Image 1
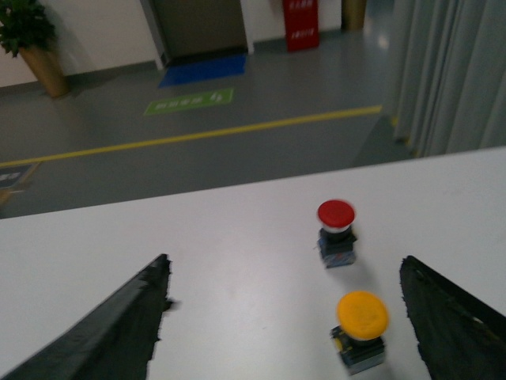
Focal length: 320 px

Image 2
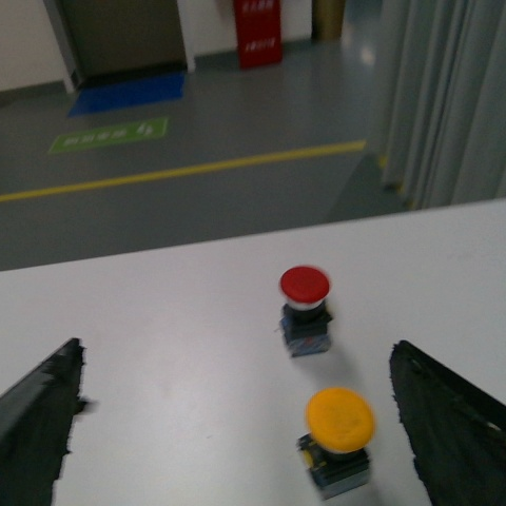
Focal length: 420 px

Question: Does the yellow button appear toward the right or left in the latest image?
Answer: right

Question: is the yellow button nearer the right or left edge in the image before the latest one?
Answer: right

